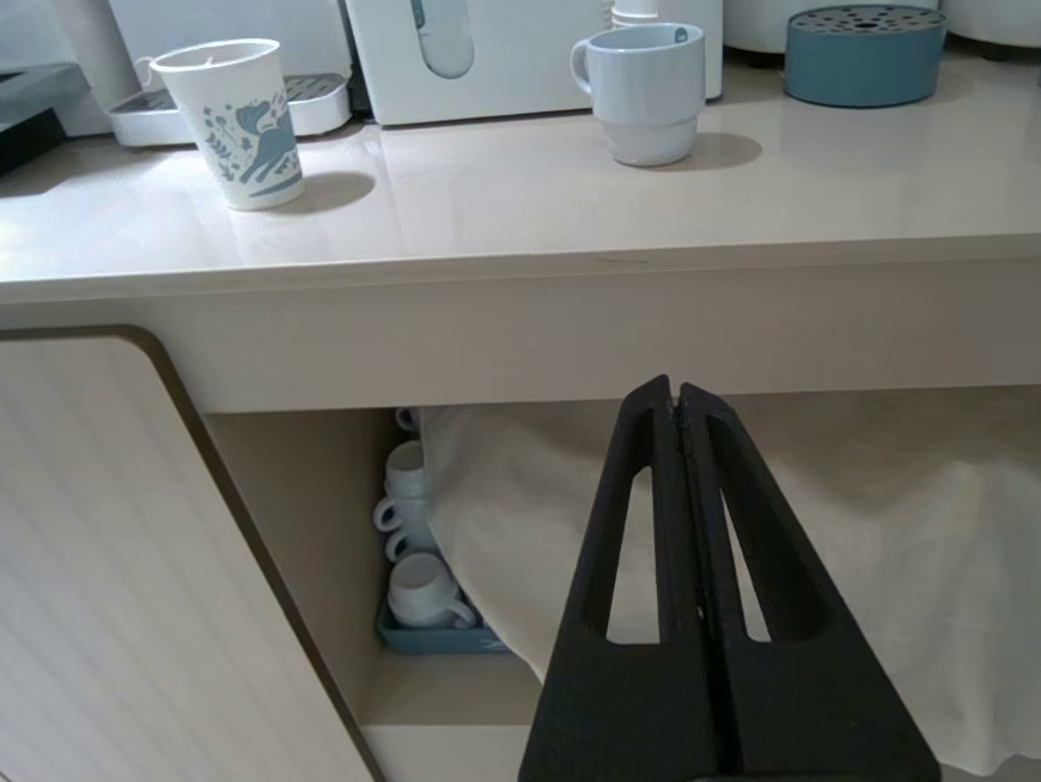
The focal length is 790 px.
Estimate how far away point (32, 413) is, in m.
0.52
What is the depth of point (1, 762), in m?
0.82
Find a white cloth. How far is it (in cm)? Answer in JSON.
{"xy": [981, 498], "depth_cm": 68.8}
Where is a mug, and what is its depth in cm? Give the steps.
Pixel: (428, 606)
Endpoints: (432, 555), (432, 628)
Apparent size = 628 - 555 = 73 px
Actual size: about 7.5 cm
Depth = focal length * actual size / apparent size = 790 * 7.5 / 73 = 81.2 cm
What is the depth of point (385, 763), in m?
0.82
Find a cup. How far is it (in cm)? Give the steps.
Pixel: (640, 73)
Endpoints: (591, 96), (705, 92)
Apparent size = sqrt((705 - 591)^2 + (96 - 92)^2) = 114 px
Actual size: about 7.4 cm
Depth = focal length * actual size / apparent size = 790 * 7.4 / 114 = 51.3 cm
